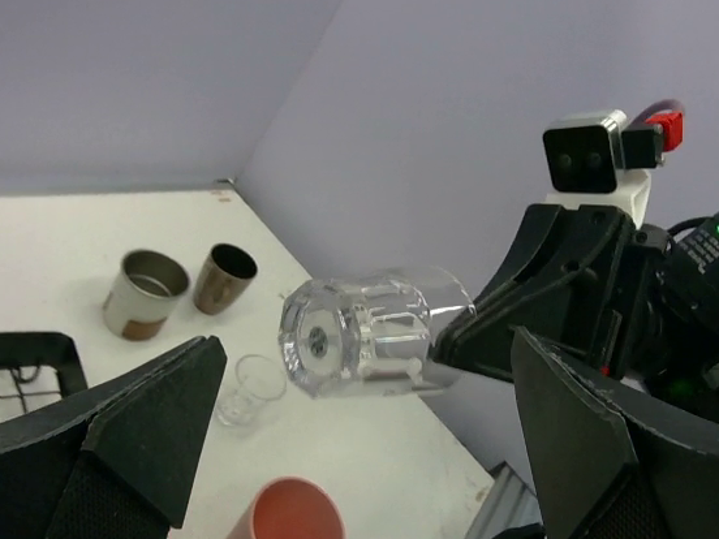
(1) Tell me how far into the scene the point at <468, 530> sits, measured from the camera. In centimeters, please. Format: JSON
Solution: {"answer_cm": 68.5}
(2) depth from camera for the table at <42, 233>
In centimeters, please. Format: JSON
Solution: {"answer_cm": 64.2}
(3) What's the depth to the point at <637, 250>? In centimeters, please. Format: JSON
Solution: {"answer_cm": 25.1}
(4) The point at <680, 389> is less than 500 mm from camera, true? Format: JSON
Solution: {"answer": true}
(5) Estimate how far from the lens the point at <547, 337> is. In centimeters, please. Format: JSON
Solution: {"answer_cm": 24.1}
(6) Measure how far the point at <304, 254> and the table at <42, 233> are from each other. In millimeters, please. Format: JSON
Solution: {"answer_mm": 446}
